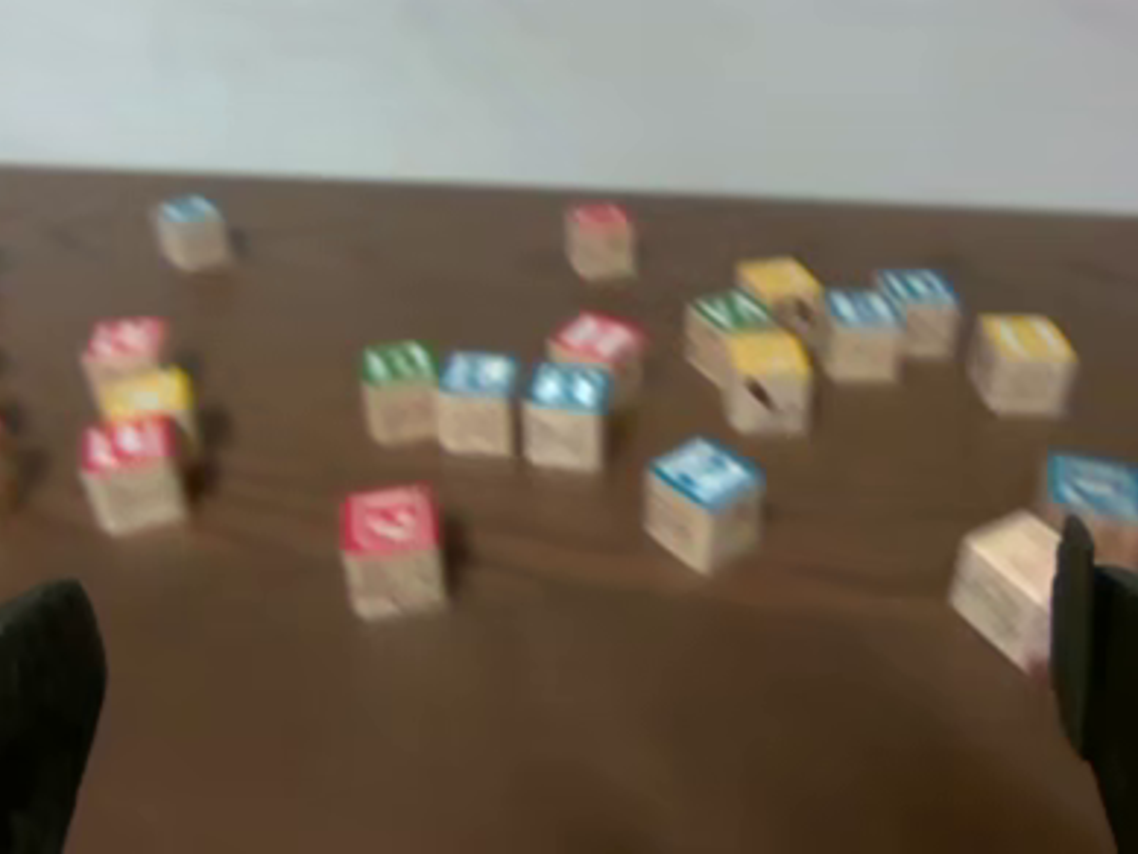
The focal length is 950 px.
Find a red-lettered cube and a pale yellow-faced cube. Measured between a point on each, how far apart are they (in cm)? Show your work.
Red-lettered cube: pixel (133, 448), depth ~ 35.3 cm
Pale yellow-faced cube: pixel (1025, 361), depth ~ 40.6 cm
Difference in the image plane ~ 35.9 cm
Depth difference = 40.6 - 35.3 = 5.3 cm
Distance = sqrt(difference in the image plane**2 + depth difference**2) = sqrt(35.9**2 + 5.3**2) = 36.3 cm
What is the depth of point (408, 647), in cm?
30.9
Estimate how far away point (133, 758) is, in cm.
27.7
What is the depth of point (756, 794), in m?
0.263
